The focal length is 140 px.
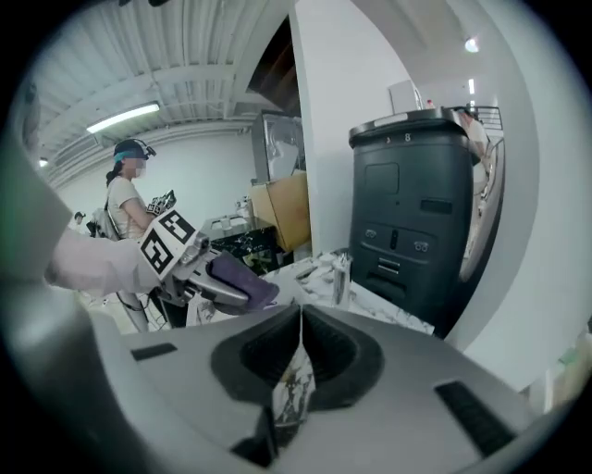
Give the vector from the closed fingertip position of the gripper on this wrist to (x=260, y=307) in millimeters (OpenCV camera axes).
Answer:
(-61, 70, 113)

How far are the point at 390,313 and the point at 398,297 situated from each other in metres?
0.406

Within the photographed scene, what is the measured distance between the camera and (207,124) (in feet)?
6.983

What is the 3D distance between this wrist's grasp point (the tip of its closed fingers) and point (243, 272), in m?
0.133

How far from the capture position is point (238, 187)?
9.897 ft

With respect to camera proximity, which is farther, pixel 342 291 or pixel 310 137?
pixel 310 137

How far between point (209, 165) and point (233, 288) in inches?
137.96

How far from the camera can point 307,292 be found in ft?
1.387

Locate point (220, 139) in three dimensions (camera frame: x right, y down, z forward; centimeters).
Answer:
(-181.8, -221.4, 255.2)

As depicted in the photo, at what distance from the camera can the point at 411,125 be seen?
32.3 centimetres

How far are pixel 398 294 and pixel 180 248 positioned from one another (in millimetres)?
786

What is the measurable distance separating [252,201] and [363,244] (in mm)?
925

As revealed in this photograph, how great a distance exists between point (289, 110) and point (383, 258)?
8.161ft

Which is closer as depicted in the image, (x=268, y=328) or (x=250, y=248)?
(x=268, y=328)

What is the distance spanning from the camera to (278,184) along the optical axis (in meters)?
0.767

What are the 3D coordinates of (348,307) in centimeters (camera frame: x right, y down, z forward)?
(13.0, 19.4, 34.2)

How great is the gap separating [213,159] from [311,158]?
3.044 meters

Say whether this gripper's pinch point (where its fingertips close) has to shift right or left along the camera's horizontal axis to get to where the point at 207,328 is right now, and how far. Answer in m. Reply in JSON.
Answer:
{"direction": "left", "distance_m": 0.042}

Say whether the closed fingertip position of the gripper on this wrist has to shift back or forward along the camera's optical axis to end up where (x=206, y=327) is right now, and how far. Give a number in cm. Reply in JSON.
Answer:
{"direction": "back", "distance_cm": 4.8}

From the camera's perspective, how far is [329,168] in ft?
2.500

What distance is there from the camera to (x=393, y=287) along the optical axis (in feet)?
1.892

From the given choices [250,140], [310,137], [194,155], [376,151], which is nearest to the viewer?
[376,151]

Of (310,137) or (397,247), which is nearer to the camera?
(397,247)

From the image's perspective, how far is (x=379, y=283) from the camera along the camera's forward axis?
64.0 cm

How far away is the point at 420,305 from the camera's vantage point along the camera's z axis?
470 millimetres

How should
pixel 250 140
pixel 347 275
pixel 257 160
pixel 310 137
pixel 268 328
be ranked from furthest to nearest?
pixel 250 140 > pixel 257 160 > pixel 310 137 > pixel 347 275 > pixel 268 328

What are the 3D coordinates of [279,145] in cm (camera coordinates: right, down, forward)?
(-23.1, -102.1, 140.6)
